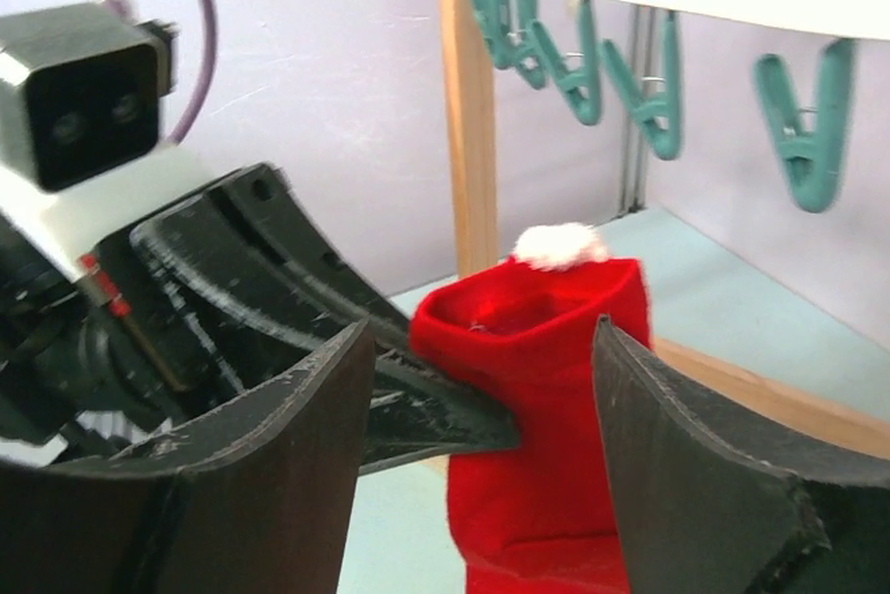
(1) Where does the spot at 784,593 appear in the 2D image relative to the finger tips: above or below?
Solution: The spot at 784,593 appears below the finger tips in the 2D image.
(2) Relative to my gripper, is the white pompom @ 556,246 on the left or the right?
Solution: Right!
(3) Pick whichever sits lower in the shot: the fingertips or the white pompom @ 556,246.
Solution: In the shot, the fingertips appear lower than the white pompom @ 556,246.
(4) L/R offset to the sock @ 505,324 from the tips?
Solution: Roughly 0.007 meters to the right.
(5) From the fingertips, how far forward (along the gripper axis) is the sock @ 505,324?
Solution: About 0.011 meters, forward only.
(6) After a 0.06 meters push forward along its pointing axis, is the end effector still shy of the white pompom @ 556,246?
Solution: No.
